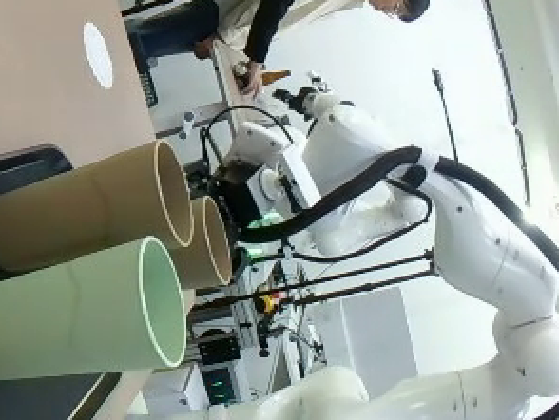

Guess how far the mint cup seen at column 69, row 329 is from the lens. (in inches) 15.5 inches
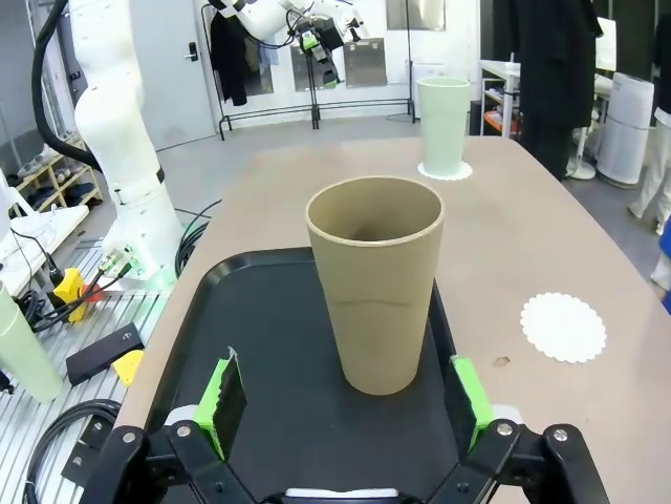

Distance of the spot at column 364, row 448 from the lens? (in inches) 10.2 inches
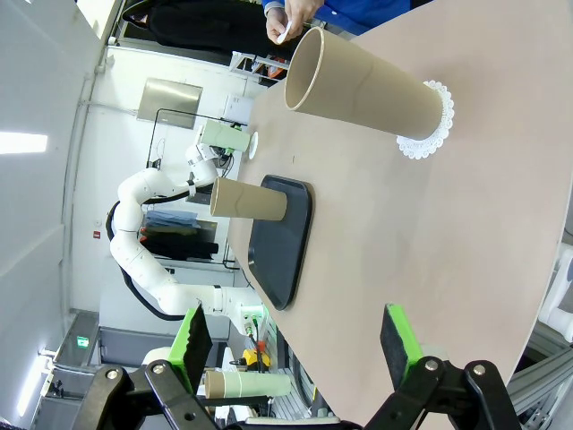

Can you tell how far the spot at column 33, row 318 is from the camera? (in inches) 102.7 inches
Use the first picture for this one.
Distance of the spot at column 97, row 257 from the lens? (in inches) 16.1 inches
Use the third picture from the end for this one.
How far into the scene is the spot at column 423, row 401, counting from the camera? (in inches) 37.4 inches
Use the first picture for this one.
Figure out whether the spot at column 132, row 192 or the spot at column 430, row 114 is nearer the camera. the spot at column 132, row 192
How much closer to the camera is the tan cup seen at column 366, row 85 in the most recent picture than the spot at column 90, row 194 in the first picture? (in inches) 8.6 inches
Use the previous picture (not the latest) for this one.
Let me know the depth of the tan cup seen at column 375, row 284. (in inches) 8.5 inches
